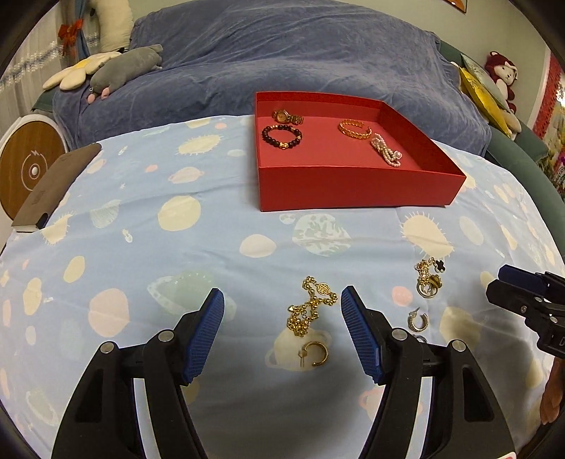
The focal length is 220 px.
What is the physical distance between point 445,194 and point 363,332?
0.219 m

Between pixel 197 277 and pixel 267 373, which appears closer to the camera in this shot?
pixel 267 373

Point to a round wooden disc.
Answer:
[24,166]

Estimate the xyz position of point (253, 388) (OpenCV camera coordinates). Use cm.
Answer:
(-1.8, 9.7, 10.8)

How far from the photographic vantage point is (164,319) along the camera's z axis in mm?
131

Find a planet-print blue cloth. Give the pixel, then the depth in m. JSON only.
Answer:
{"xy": [176, 247], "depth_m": 0.171}

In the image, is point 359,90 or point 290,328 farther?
point 359,90

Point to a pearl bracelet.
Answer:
[387, 152]

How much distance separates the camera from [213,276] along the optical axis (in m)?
0.156

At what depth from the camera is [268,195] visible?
0.186 meters

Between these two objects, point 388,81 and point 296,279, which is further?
point 388,81

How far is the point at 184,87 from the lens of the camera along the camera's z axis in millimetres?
617

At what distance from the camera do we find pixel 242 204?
20.6cm

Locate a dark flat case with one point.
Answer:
[53, 187]

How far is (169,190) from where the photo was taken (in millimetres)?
215

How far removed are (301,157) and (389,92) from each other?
722mm

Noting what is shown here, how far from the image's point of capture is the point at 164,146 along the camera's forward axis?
0.914 ft

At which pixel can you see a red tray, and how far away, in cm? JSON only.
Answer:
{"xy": [353, 190], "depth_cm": 19.1}

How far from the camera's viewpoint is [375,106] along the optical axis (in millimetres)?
340

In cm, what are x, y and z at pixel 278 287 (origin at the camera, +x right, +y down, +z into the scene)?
(-0.3, 4.1, 15.4)

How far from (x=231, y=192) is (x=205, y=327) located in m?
0.153

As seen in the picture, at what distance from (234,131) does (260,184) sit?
0.596ft

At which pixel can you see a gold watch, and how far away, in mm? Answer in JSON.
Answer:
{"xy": [288, 116], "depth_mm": 321}
